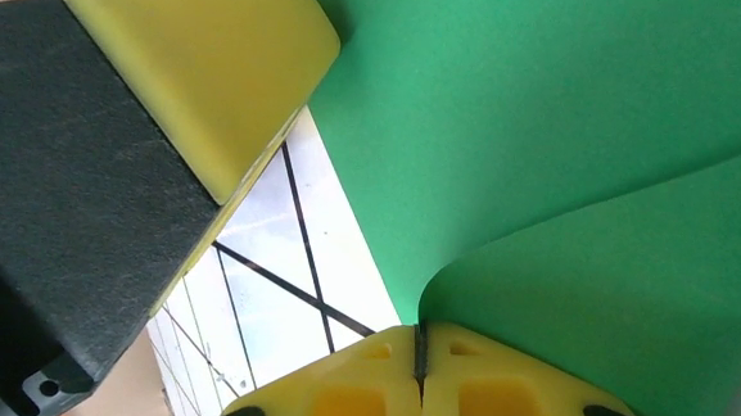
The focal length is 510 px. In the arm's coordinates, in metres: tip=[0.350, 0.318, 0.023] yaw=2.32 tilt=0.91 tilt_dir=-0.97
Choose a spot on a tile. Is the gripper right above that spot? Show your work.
Tile: pixel (284, 333)
Spot straight below the gripper: (460, 331)
Gap right in the image ≈ -0.092 m
Gap up in the image ≈ -0.055 m
Image right, in the arm's axes = (cos(yaw), sin(yaw)) = (cos(2.32), sin(2.32)) = (-0.681, 0.732)
Image up, in the arm's axes = (-sin(yaw), cos(yaw)) = (-0.732, -0.681)
Move = gap right × image right + gap up × image up = -0.092 × (-0.681, 0.732) + (-0.055) × (-0.732, -0.681) = (0.103, -0.030) m
New position = tip + move = (0.350, 0.318) + (0.103, -0.030) = (0.453, 0.288) m
Distance to move = √(0.103² + (-0.030)²) = 0.107 m
Lined up (within 0.02 m)? 0.107 ≥ 0.02, so no
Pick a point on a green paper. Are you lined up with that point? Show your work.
Green paper: pixel (646, 292)
Spot straight below the gripper: (460, 331)
Gap right in the image ≈ 0.035 m
Gap up in the image ≈ 0.027 m
Image right, in the arm's axes = (cos(yaw), sin(yaw)) = (cos(2.32), sin(2.32)) = (-0.681, 0.732)
Image up, in the arm's axes = (-sin(yaw), cos(yaw)) = (-0.732, -0.681)
Move = gap right × image right + gap up × image up = 0.035 × (-0.681, 0.732) + 0.027 × (-0.732, -0.681) = (-0.044, 0.007) m
New position = tip + move = (0.350, 0.318) + (-0.044, 0.007) = (0.306, 0.325) m
Distance to move = √((-0.044)² + 0.007²) = 0.045 m
Lined up (within 0.02 m)? 0.045 ≥ 0.02, so no
